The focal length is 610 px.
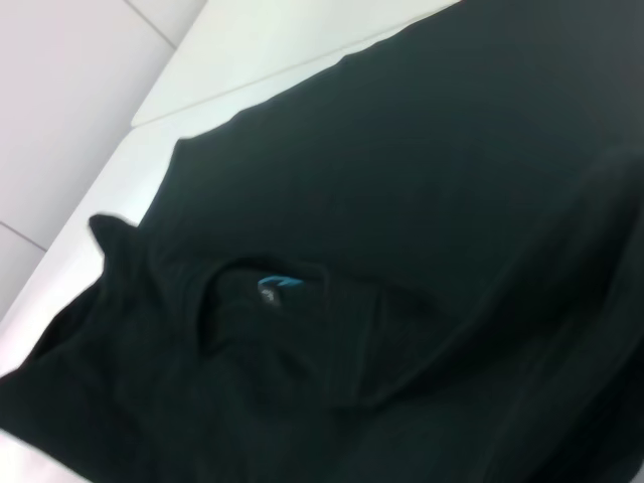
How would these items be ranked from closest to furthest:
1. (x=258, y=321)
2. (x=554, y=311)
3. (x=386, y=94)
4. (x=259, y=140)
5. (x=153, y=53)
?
(x=554, y=311), (x=258, y=321), (x=386, y=94), (x=259, y=140), (x=153, y=53)

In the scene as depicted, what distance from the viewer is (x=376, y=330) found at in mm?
344

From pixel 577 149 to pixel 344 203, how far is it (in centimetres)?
16.5

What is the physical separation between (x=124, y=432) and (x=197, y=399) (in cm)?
6.6

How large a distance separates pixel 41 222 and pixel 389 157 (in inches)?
26.17

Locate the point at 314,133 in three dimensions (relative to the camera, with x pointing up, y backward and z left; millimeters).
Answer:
(93, -513, 11)

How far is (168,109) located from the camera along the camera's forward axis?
0.86 metres

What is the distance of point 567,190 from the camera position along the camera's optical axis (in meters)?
0.32

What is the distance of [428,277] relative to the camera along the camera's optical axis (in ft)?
1.15

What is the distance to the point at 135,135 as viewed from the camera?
0.89 metres

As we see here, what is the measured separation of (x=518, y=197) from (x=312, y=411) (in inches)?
6.52

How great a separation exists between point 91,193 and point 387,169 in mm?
581

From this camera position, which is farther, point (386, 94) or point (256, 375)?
point (386, 94)

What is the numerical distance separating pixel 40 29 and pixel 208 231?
576mm

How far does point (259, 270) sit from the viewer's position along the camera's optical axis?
1.476ft

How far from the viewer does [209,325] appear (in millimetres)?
447

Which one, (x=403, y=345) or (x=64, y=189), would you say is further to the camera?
(x=64, y=189)

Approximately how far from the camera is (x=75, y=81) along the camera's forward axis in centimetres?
93.4

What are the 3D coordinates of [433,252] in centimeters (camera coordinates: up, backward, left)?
(-0.5, -35.9, -6.2)

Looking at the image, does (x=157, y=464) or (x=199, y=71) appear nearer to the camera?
(x=157, y=464)

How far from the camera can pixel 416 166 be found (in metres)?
0.41

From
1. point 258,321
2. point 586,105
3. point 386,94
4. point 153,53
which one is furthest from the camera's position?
point 153,53

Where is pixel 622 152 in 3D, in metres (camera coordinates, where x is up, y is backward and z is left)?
(0.046, -0.309, -0.148)
